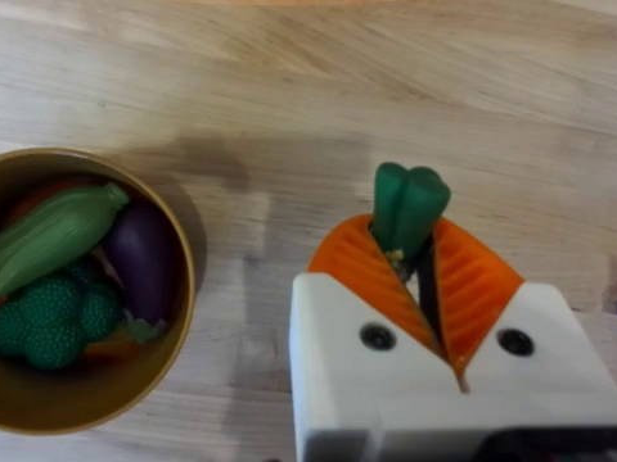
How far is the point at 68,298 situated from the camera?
0.882ft

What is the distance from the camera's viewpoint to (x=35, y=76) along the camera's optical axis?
31.4cm

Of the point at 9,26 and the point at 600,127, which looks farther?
the point at 600,127

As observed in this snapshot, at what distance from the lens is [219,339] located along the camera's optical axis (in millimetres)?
327

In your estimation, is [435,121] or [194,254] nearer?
[194,254]

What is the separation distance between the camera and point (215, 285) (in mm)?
329

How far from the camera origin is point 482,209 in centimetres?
36.7

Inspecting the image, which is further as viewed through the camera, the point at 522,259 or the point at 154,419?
the point at 522,259

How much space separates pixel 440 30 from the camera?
1.212 feet

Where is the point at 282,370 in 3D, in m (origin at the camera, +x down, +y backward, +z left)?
(0.100, -0.334, 0.019)

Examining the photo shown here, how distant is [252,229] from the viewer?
0.336 metres

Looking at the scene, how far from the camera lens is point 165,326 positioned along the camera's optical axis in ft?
0.985

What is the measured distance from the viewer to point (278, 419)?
1.086 ft

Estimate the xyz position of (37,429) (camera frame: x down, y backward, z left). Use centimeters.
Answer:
(9.7, -21.9, 13.1)

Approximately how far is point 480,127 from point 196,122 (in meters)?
0.216

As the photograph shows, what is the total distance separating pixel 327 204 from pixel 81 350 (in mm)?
192

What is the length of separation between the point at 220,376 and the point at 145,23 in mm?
257

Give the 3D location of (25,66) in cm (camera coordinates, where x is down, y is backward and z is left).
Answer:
(-11.4, -31.3, 19.6)

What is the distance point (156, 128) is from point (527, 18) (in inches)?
11.88

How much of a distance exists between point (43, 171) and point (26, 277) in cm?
6.2

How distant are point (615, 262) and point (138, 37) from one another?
40.0 cm
